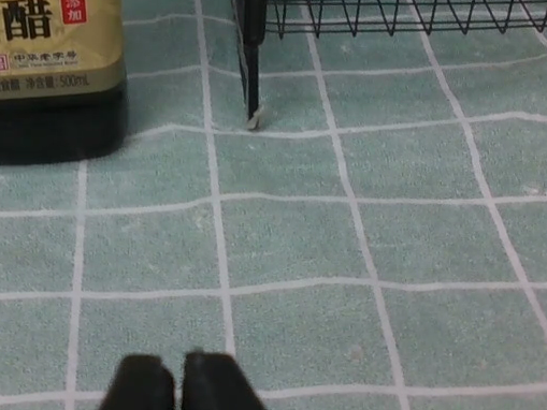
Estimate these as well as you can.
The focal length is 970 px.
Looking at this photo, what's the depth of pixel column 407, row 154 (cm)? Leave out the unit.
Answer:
37.7
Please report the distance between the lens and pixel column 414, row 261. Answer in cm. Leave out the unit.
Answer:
33.4
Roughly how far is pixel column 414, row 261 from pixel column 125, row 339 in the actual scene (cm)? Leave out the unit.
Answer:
10.2
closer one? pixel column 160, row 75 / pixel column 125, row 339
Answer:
pixel column 125, row 339
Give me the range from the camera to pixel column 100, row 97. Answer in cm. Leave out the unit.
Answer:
34.0
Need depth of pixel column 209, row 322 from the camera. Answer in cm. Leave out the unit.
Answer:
30.6
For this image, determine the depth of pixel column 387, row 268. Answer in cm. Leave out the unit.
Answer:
33.0
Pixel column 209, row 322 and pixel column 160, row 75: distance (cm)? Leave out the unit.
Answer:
13.9
